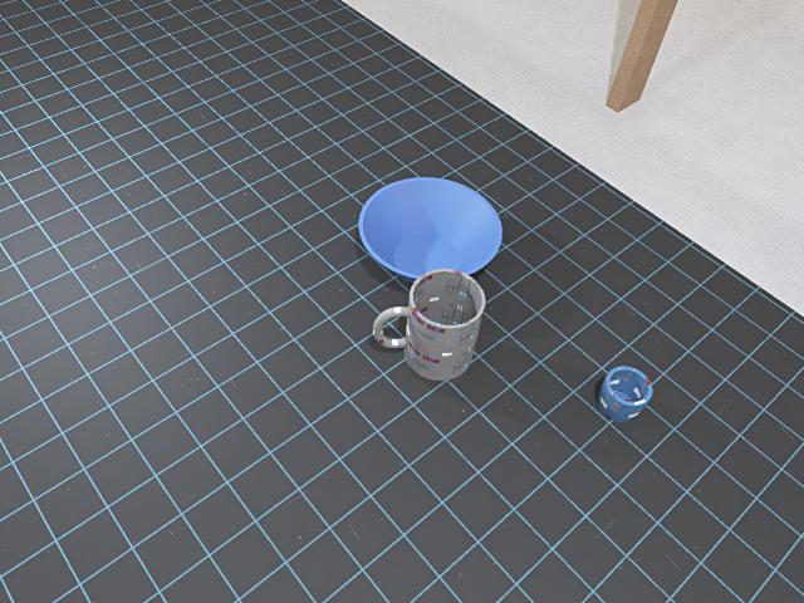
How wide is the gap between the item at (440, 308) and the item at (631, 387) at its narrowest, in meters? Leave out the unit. 0.137
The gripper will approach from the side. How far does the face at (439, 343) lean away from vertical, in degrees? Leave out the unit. 0
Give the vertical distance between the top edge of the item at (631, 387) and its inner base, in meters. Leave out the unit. 0.037
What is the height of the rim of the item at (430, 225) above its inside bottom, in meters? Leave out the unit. 0.055
